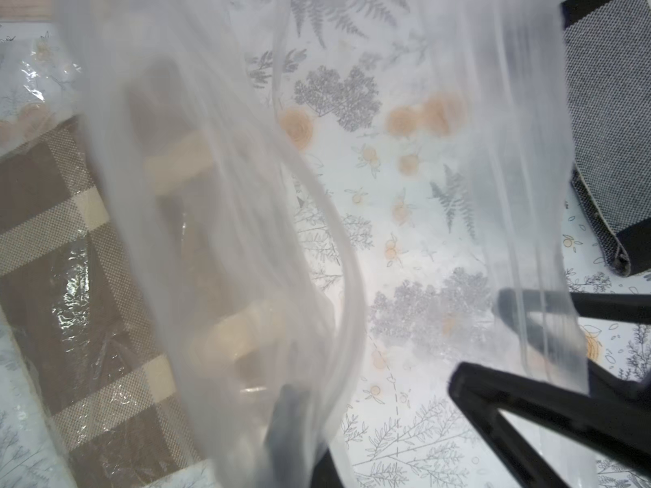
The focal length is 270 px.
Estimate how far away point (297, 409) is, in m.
0.08
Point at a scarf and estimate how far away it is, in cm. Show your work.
Position in the image: (34, 236)
Edges: (15, 337), (138, 290)
Apparent size = √((138 - 15)² + (337 - 290)²) = 132 px
Physical size ≈ 11.7 cm
Distance from the camera = focal length × physical size / apparent size = 270 × 11.7 / 132 = 23.9 cm
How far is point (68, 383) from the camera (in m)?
0.24
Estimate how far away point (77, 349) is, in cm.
23.7
